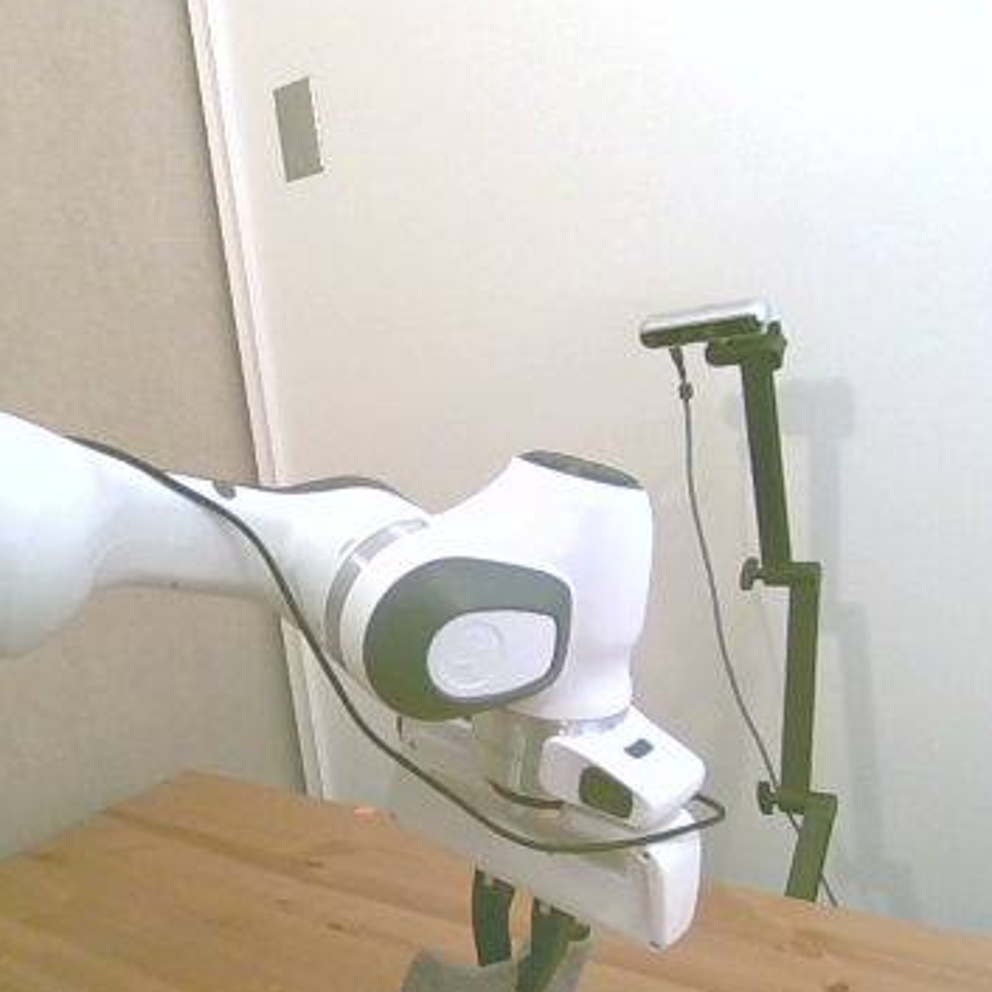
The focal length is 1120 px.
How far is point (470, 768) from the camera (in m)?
0.660
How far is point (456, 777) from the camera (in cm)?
67.2
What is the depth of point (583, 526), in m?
0.548
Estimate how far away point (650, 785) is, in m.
0.571
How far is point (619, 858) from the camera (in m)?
0.606
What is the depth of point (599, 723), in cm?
59.0
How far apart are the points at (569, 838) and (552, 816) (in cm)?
1.5
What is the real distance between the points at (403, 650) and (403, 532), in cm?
6.3
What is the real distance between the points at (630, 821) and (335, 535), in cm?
21.5
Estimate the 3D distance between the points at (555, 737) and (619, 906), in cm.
10.4
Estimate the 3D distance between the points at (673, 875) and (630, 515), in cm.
18.7
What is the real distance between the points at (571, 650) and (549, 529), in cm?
6.3
